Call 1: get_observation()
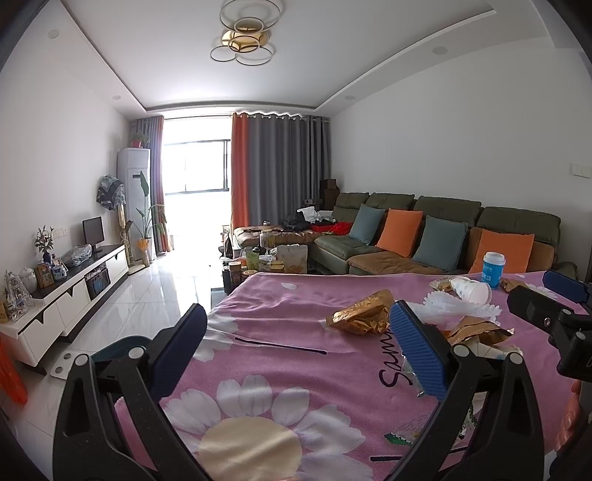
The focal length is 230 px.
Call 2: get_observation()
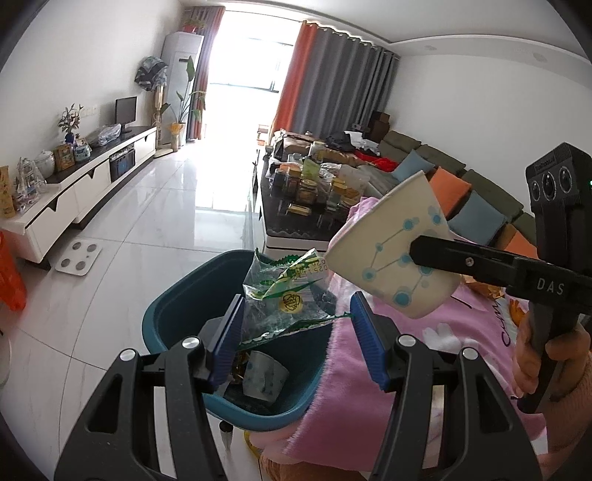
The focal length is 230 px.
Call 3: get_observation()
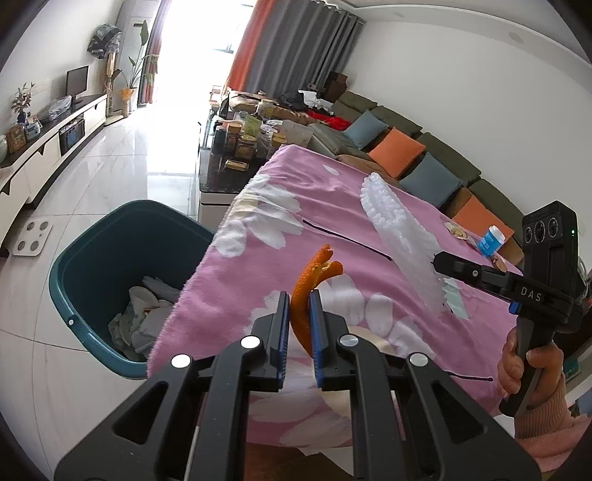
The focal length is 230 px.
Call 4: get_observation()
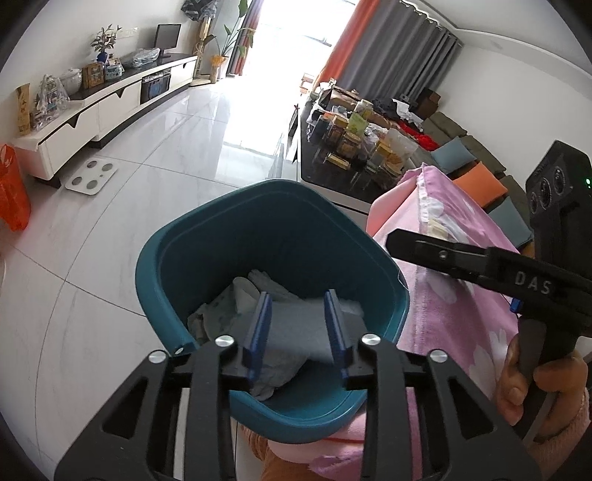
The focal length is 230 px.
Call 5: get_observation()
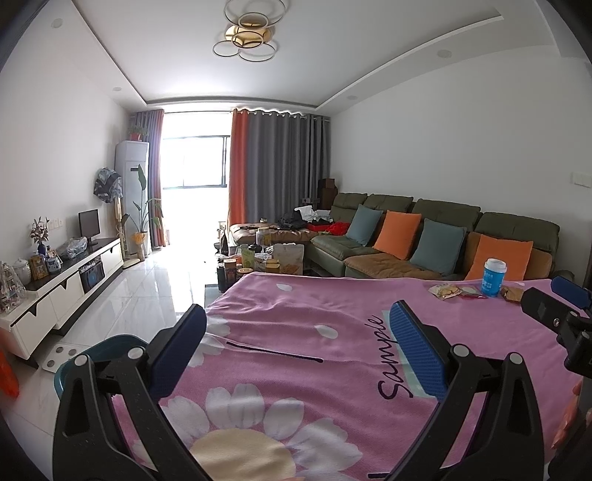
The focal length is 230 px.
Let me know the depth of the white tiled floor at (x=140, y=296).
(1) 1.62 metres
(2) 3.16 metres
1
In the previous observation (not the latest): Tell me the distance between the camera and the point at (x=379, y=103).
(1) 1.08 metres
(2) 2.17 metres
2
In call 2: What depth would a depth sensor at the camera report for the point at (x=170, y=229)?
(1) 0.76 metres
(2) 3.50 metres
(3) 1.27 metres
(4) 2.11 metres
3
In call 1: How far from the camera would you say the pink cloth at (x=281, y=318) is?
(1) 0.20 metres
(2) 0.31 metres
2
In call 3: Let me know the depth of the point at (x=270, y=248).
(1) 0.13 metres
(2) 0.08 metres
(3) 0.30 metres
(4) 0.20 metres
4
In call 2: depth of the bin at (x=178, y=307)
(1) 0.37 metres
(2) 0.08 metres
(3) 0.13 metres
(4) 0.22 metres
4
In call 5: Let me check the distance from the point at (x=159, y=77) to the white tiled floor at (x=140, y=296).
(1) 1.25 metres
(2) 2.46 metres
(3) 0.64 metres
2
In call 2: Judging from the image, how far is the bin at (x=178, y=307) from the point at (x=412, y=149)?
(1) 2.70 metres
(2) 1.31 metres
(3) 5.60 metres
1
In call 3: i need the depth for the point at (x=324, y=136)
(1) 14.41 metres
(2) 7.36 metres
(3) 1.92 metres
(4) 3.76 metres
3
